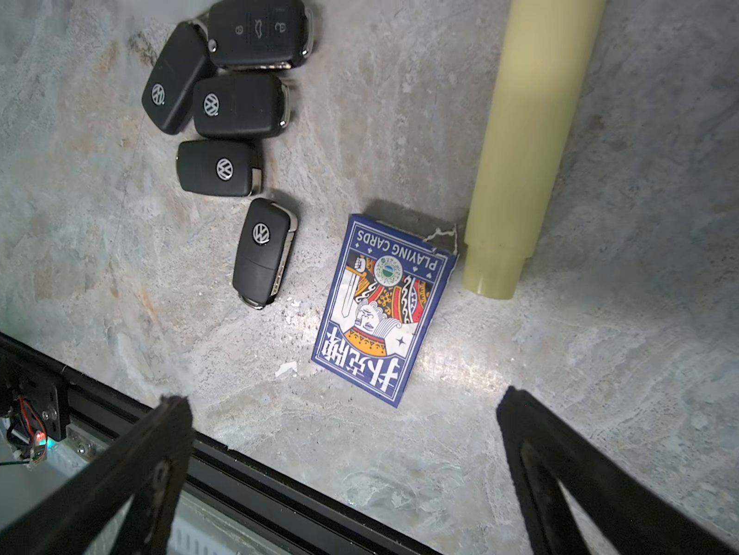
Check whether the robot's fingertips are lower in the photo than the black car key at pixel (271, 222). Yes.
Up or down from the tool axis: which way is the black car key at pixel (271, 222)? Up.
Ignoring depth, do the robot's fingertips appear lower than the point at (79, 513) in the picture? No.
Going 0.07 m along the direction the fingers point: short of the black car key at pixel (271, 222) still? Yes.
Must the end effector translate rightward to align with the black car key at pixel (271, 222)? No.
